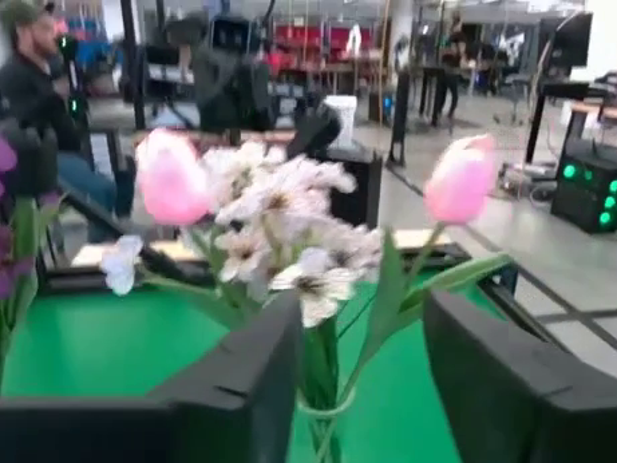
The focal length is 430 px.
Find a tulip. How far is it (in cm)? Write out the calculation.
Position in the image: (171, 174)
Edges: (157, 130), (186, 225)
Apparent span = √((186 − 157)² + (225 − 130)²) = 99 px
Physical span ≈ 4.8 cm
Distance from the camera = focal length × physical span / apparent span = 430 × 4.8 / 99 = 20.8 cm
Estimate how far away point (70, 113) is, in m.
2.039
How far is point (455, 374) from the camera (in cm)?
8.5
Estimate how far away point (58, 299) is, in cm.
67.3
